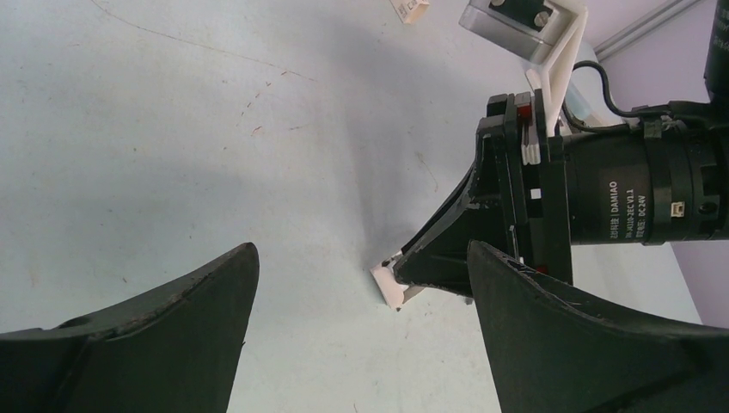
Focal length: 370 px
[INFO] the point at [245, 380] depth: 194 mm
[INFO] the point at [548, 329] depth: 84 mm
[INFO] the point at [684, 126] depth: 159 mm
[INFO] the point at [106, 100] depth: 202 mm
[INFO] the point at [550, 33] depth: 147 mm
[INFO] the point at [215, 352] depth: 106 mm
